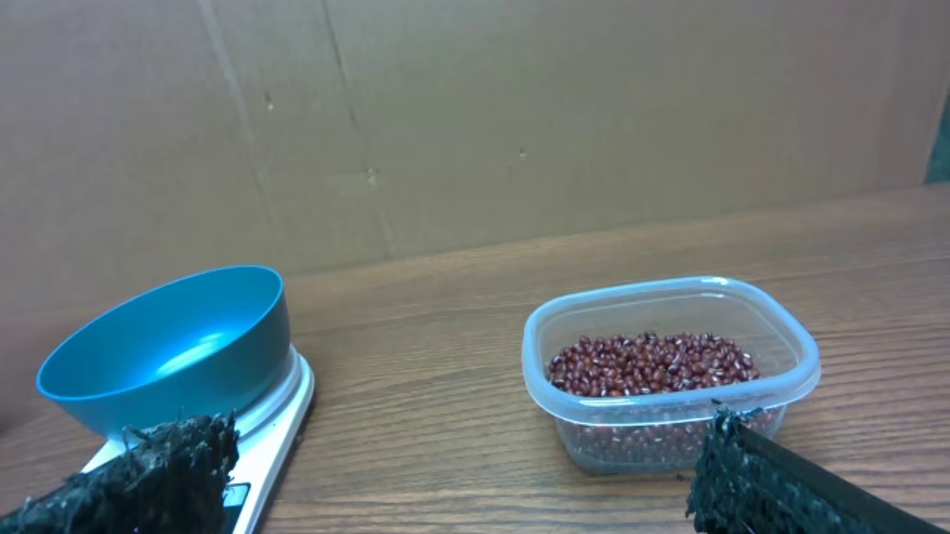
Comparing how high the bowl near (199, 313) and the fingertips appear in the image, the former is higher.
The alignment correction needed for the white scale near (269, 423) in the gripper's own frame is 14.9 cm left and 18.0 cm down.
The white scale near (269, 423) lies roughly 30.6 cm from the fingertips.
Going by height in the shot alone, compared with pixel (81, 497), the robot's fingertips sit higher.
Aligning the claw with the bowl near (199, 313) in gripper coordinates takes 24.5 cm left and 14.6 cm down.
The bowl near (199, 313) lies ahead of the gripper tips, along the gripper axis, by 29.8 cm.
